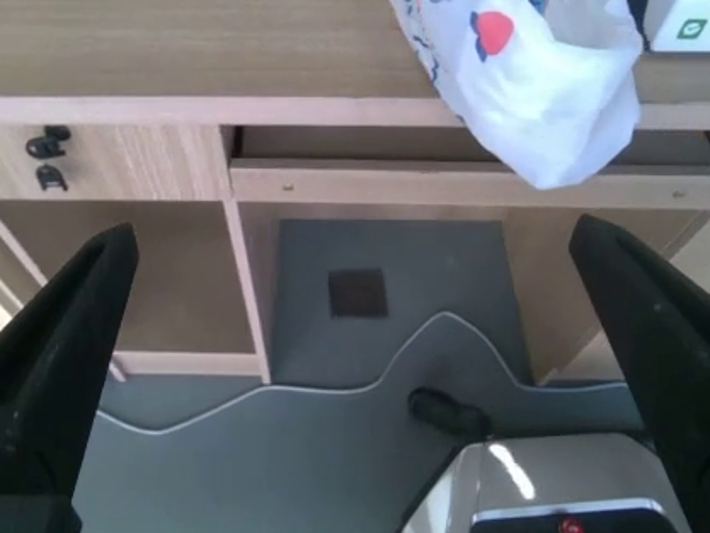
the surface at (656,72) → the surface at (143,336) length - 0.81 m
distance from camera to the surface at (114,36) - 0.46 m
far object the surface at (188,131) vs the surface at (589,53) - the surface at (188,131)
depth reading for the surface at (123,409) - 0.99 m
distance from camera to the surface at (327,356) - 1.07 m
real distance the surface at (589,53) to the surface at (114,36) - 0.37 m
